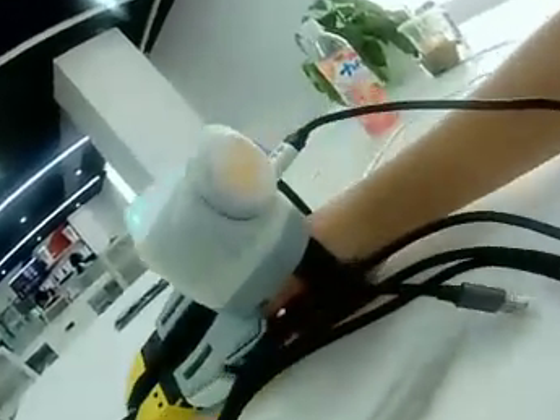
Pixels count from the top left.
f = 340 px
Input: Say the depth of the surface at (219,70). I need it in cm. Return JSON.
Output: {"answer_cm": 340.9}
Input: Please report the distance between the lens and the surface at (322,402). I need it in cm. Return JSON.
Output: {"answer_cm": 14.7}
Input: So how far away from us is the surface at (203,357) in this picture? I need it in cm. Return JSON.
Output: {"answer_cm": 17.3}
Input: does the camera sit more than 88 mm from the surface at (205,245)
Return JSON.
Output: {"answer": true}
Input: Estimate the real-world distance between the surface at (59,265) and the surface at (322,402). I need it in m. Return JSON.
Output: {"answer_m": 4.936}
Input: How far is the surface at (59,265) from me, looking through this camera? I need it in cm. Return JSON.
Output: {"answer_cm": 398.0}
